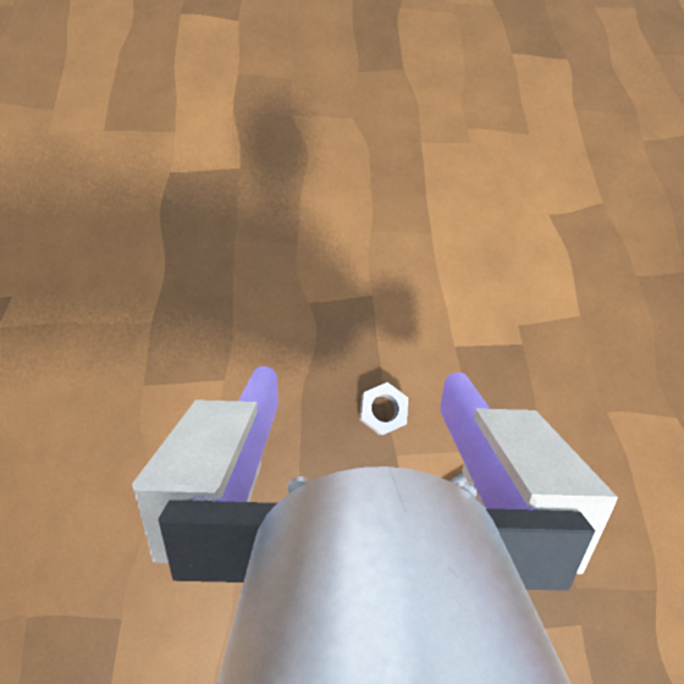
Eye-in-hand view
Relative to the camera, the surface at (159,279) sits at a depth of 21.9 centimetres.
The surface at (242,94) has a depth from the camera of 26.5 centimetres.
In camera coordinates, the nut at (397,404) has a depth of 19.5 centimetres.
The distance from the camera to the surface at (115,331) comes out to 20.8 centimetres.
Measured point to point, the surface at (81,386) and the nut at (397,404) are 18.8 centimetres apart.
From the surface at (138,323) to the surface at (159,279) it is 3.2 centimetres.
